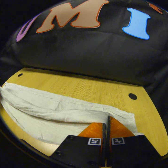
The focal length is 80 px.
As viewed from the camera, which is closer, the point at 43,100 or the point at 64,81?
the point at 43,100

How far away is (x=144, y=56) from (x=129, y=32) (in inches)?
6.55

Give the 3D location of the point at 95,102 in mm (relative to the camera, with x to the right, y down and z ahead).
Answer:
(45, 85, 290)

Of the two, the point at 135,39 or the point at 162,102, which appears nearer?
the point at 135,39

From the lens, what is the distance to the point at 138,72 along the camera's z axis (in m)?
0.350

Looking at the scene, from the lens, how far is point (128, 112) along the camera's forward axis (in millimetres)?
244

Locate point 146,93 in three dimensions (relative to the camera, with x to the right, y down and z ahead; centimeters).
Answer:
(38.5, 7.2, 34.4)

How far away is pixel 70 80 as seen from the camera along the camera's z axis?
417 millimetres

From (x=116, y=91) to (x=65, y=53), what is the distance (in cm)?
36.2

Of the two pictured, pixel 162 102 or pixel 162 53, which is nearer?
pixel 162 53

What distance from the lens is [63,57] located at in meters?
0.393

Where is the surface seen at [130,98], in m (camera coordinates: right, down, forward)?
(0.227, 0.084, 0.316)

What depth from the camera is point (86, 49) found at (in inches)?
13.34

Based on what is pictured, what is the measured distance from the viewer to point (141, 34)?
203mm

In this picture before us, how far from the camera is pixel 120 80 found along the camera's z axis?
0.419 m

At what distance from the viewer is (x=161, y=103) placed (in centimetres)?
34.4

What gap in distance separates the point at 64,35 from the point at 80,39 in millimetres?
93

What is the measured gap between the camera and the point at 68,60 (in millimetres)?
397

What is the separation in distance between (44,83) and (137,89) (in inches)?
22.23

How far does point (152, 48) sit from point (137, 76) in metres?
0.222

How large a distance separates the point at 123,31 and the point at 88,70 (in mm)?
299
